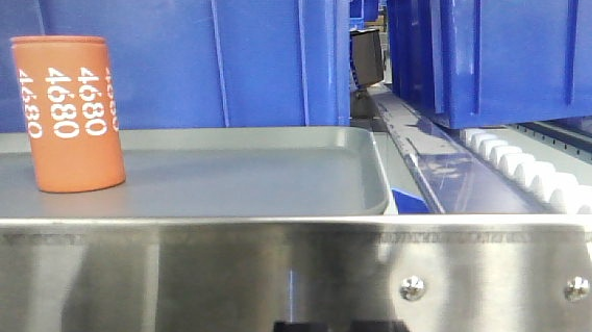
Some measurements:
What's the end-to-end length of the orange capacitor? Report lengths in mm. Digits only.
80
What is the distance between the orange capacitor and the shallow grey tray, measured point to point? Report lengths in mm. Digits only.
113
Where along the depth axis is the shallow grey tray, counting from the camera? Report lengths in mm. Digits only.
328
